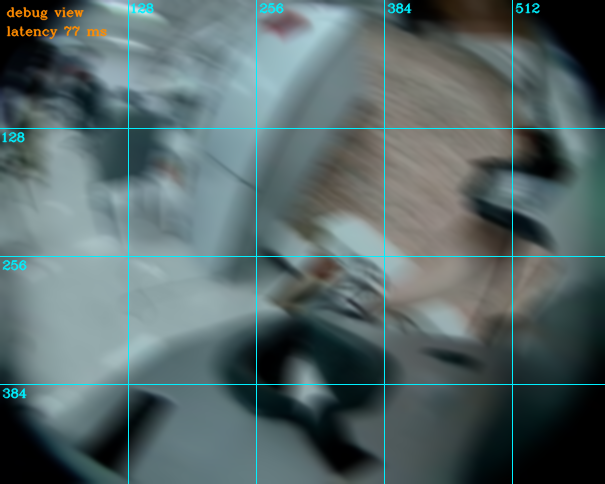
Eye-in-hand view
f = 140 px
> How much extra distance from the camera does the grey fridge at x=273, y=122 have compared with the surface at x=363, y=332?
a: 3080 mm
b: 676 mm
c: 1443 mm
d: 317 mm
d
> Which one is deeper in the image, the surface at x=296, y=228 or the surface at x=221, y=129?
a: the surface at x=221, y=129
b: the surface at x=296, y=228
b
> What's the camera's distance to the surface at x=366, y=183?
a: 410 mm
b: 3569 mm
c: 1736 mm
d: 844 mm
d
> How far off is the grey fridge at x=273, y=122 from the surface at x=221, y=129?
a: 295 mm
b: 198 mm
a
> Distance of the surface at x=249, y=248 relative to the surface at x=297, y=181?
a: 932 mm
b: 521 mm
b
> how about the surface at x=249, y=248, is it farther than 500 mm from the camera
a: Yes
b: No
a
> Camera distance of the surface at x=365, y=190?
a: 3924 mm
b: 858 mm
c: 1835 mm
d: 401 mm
b
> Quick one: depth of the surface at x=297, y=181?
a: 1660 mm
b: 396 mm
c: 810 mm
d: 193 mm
c
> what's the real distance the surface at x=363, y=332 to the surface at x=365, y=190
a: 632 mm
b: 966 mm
b
